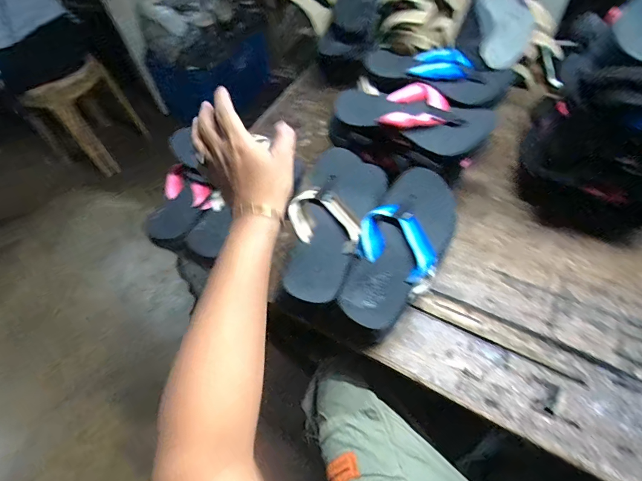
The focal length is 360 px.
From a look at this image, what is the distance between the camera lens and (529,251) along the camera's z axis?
580mm

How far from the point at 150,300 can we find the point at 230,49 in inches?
49.07

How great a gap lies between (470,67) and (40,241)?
5.126 ft

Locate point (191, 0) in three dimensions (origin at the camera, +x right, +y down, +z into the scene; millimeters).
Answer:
(-562, -1042, 1580)

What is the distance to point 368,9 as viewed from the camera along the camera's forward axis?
720 mm

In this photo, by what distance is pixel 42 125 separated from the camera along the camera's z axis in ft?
5.251

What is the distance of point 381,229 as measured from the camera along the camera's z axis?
48.6 cm

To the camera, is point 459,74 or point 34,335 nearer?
point 459,74

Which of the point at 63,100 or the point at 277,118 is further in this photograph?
the point at 63,100

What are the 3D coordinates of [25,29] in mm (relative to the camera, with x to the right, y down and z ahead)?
(-1081, -773, 1333)

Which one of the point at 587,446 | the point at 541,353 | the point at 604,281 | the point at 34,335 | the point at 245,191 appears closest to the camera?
the point at 245,191

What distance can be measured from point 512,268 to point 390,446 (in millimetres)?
321

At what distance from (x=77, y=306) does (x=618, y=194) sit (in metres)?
1.606

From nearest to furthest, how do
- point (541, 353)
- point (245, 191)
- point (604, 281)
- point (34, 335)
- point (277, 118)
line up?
point (245, 191)
point (541, 353)
point (604, 281)
point (277, 118)
point (34, 335)

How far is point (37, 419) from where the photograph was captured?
1.165m

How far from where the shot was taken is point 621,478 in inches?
16.44

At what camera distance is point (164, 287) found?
1.379 meters

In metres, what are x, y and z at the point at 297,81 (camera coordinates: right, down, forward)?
(-0.056, -0.374, 0.855)

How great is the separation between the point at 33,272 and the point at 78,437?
64.2 cm

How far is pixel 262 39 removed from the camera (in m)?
1.843

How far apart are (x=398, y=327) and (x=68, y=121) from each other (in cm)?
164.8

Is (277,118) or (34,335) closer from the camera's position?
(277,118)

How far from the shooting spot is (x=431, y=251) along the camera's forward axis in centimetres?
46.0
